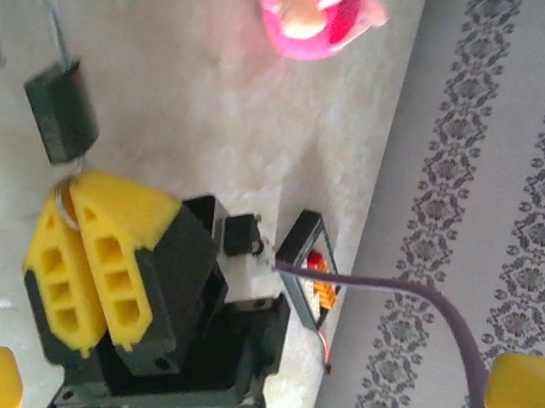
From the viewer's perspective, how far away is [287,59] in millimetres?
387

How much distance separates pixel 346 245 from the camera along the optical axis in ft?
1.969

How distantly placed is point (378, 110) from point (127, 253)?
1.579 ft

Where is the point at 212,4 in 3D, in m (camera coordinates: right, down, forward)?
(-0.039, -0.128, 0.297)

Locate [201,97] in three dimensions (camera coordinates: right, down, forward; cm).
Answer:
(-4.7, -7.1, 31.0)

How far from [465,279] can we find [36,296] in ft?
1.931

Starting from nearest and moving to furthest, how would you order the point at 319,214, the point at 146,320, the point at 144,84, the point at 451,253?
the point at 146,320
the point at 144,84
the point at 319,214
the point at 451,253

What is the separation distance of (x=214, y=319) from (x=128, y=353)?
0.151 ft

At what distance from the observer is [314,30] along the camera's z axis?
287mm

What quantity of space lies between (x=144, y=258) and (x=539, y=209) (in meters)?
0.595

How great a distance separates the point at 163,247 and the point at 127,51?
13.4 cm

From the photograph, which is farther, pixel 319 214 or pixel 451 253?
pixel 451 253

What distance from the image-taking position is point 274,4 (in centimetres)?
30.3

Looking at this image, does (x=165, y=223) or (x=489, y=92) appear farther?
(x=489, y=92)

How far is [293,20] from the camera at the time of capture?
0.932ft

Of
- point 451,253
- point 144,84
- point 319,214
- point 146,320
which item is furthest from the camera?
point 451,253

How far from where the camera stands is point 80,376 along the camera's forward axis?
6.78 inches

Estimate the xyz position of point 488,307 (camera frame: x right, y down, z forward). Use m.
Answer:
(0.281, 0.135, 0.625)

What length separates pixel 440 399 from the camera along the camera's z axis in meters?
0.634

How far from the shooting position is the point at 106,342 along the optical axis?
17.4 centimetres

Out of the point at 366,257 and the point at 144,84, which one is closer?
the point at 144,84

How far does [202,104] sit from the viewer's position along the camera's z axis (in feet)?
1.026

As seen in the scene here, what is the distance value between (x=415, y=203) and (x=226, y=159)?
416 millimetres
